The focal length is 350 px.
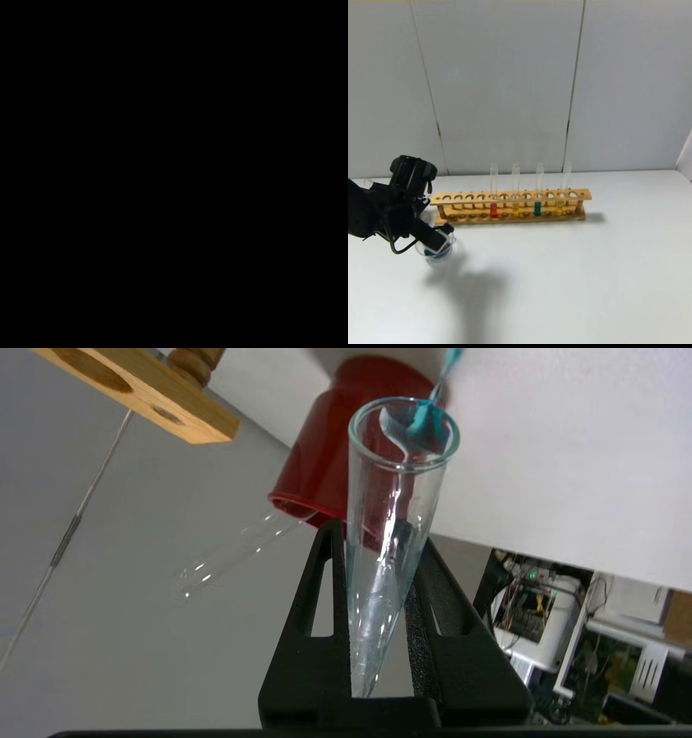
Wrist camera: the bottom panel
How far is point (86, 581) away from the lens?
29.7 centimetres

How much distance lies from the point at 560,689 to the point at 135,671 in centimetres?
243.9

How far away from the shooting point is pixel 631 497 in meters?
0.215

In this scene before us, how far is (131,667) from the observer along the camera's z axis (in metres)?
0.336

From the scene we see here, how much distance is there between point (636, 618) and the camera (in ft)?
5.910

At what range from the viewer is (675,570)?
0.292 metres

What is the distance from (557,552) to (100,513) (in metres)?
0.448

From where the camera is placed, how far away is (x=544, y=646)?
83.28 inches

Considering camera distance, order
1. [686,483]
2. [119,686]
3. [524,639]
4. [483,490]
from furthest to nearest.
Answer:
1. [524,639]
2. [119,686]
3. [483,490]
4. [686,483]

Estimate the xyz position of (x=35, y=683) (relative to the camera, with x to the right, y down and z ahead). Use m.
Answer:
(-0.253, 0.118, 0.285)

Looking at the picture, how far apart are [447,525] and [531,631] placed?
2.114m

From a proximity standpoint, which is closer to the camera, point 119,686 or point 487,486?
point 487,486

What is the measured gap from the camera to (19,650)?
274 mm

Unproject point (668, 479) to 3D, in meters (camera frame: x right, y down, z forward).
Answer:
(0.175, -0.032, 0.185)

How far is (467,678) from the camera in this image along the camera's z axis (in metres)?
0.069

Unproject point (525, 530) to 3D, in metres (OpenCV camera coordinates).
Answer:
(0.184, -0.010, 0.349)

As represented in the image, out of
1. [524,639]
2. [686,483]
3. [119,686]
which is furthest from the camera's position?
[524,639]

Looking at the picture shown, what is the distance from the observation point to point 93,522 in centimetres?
29.2

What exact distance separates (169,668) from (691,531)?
1.492ft

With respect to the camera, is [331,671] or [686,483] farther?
[686,483]

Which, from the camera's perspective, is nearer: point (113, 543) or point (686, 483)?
point (686, 483)

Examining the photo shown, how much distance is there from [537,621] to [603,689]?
55.6 cm
